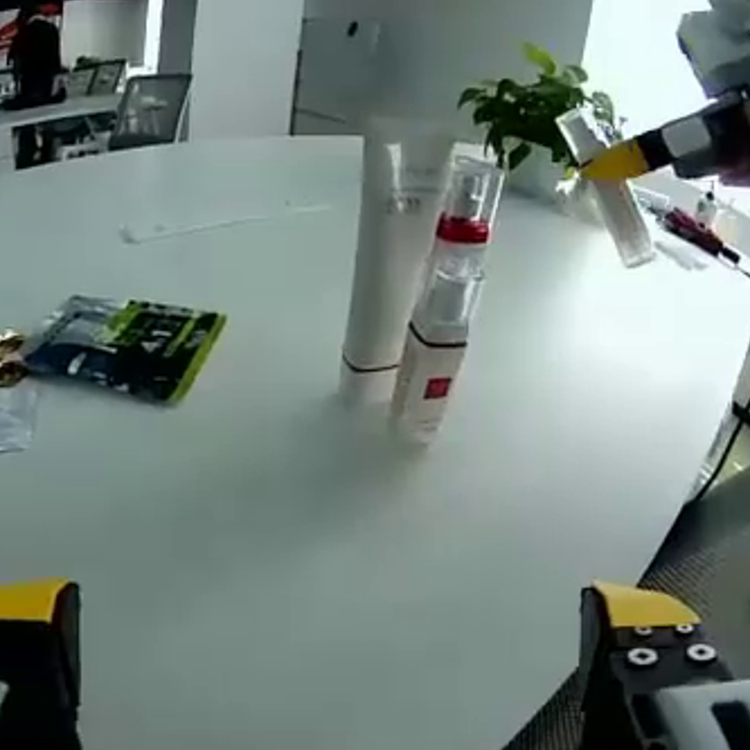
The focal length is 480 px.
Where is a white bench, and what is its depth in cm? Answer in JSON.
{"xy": [215, 514], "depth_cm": 24.1}
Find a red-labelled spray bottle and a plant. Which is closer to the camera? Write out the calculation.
Red-labelled spray bottle: at (442, 302), depth ≈ 23.7 cm
Plant: at (530, 102), depth ≈ 84.1 cm
Compare the depths: 23.7 < 84.1
Answer: red-labelled spray bottle
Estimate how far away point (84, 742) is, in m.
0.133
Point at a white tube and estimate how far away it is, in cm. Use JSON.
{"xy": [390, 255], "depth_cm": 25.6}
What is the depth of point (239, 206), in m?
0.632
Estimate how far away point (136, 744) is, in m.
0.139
